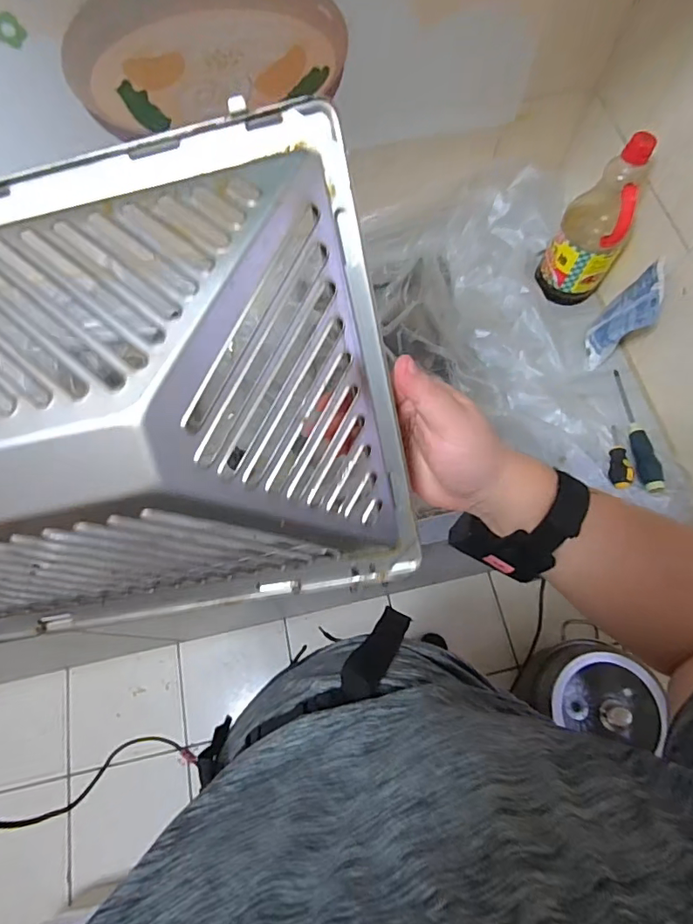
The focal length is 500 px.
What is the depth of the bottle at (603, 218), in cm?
74.1
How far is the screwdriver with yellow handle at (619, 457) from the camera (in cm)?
74.1
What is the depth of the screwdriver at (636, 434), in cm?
76.2
